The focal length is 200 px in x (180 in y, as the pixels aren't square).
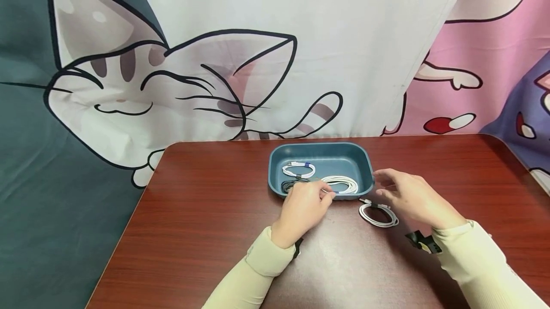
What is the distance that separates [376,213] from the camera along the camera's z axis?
0.466m

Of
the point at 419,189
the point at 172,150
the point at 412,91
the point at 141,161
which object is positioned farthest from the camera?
the point at 172,150

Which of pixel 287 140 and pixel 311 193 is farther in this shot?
pixel 287 140

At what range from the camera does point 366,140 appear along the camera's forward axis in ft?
2.022

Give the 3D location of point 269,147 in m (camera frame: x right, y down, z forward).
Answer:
(-0.023, -0.026, 0.644)

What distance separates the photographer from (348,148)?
0.551m

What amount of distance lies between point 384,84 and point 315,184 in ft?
1.007

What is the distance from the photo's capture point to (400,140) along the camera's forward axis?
0.601 metres

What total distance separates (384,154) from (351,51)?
33.8 centimetres

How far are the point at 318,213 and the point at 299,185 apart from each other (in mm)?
61

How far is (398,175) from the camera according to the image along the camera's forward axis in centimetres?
35.3

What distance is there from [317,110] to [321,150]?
12.4cm

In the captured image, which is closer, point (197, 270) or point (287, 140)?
point (197, 270)

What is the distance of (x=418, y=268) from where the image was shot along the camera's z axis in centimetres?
39.1

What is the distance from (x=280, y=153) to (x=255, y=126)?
0.398 feet

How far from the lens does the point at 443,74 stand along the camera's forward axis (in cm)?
43.2

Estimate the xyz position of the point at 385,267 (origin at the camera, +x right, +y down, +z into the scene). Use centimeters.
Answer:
(22.0, 24.9, 40.0)

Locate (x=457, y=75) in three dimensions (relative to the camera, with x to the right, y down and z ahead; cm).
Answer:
(39.6, -19.3, 43.7)

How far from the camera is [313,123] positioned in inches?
22.54

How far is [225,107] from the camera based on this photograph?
521 mm

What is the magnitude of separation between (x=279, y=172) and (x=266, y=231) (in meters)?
0.235

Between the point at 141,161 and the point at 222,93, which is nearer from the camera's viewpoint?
the point at 222,93

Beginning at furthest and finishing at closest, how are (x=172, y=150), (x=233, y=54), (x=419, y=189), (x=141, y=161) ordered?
(x=172, y=150) → (x=141, y=161) → (x=233, y=54) → (x=419, y=189)
